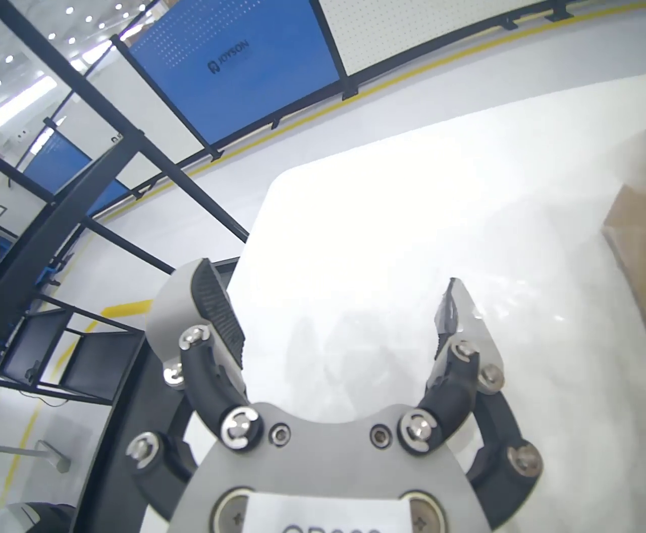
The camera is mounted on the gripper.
> Which one's further back, the point at (152, 98) or the point at (254, 352)?
1) the point at (254, 352)
2) the point at (152, 98)
2
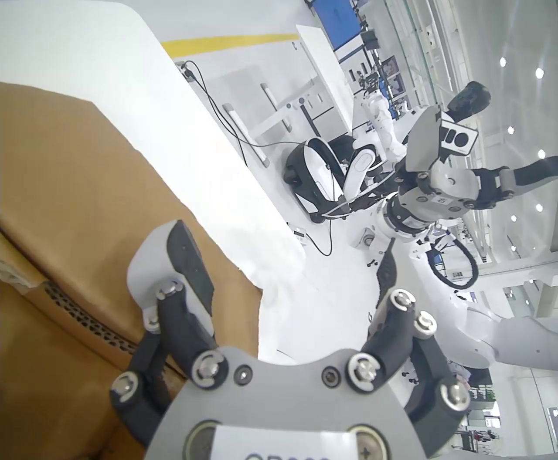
> Which one's further back, the point at (419, 215) or the point at (332, 3)?
1) the point at (332, 3)
2) the point at (419, 215)
1
